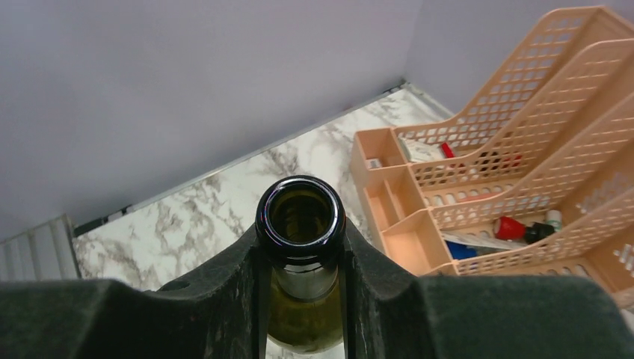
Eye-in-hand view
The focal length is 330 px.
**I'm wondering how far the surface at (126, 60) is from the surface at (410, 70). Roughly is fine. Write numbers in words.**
sixty centimetres

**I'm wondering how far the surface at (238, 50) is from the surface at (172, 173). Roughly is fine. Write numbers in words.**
twenty-five centimetres

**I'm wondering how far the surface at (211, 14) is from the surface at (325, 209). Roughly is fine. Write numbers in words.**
forty-two centimetres

